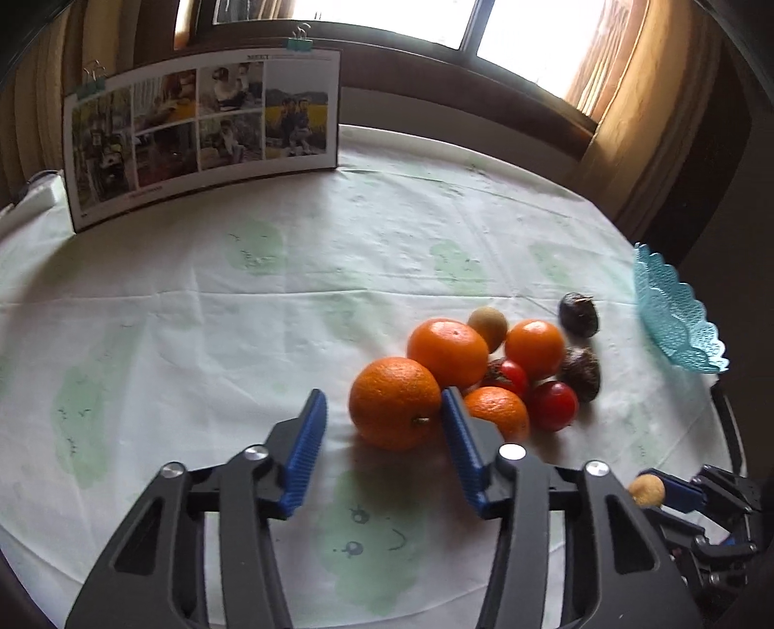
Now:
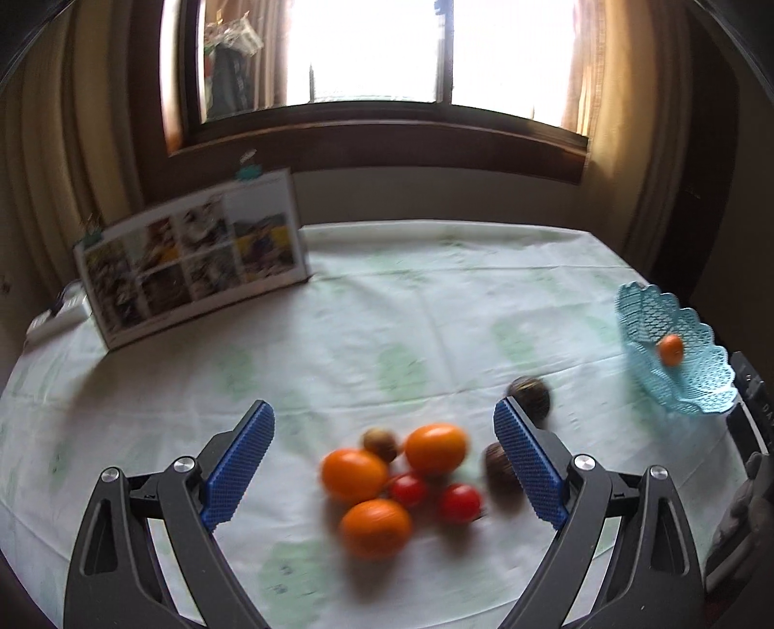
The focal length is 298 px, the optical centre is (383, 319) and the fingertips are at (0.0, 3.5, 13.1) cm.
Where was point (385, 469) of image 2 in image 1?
[487, 356]
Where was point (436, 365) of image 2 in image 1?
[491, 267]
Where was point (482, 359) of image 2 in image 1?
[529, 272]
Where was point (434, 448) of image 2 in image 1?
[538, 341]
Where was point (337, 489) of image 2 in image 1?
[440, 370]
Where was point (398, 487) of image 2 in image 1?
[509, 374]
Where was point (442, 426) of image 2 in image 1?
[539, 321]
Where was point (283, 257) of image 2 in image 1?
[312, 139]
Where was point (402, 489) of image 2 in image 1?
[512, 376]
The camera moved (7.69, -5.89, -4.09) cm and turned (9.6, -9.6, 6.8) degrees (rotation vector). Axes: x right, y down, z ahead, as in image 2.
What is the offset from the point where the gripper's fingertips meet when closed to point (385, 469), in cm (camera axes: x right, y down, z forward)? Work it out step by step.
In image 1: (487, 356)
Lens distortion: small
With the camera's turn undone = (487, 356) rotated by (-9.6, 9.6, -6.8) degrees = (559, 396)
Parallax in x = 559 − 385 = 174 px
Pixels from centre = 559 − 383 = 176 px
Depth = (focal length × move right − pixels from centre × move ahead) / parallax = (298 × 7.69 − 176 × (-4.09)) / 174 = (2291.62 − (-719.84)) / 174 = 3011.46 / 174 = 17.3 cm
Right of the camera ≈ 0.2 cm
Down from the camera ≈ 9.5 cm
Offset = (right, down, depth) − fingertips = (0.2, 9.5, 17.3) − (0.0, 3.5, 13.1) = (0.2, 6.0, 4.2) cm
Between the fingers? no
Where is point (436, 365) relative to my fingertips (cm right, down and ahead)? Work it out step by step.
In image 1: (491, 267)
Lens distortion: small
With the camera's turn undone = (491, 267) rotated by (-9.6, 9.6, -6.8) degrees = (544, 299)
Parallax in x = 544 − 436 = 108 px
Pixels from centre = 544 − 383 = 161 px
Depth = (focal length × move right − pixels from centre × move ahead) / parallax = (298 × 7.69 − 161 × (-4.09)) / 108 = (2291.62 − (-658.49)) / 108 = 2950.11 / 108 = 27.3 cm
Right of the camera ≈ 5.0 cm
Down from the camera ≈ 4.3 cm
Offset = (right, down, depth) − fingertips = (5.0, 4.3, 27.3) − (0.0, 3.5, 13.1) = (5.0, 0.8, 14.2) cm
Between the fingers? no
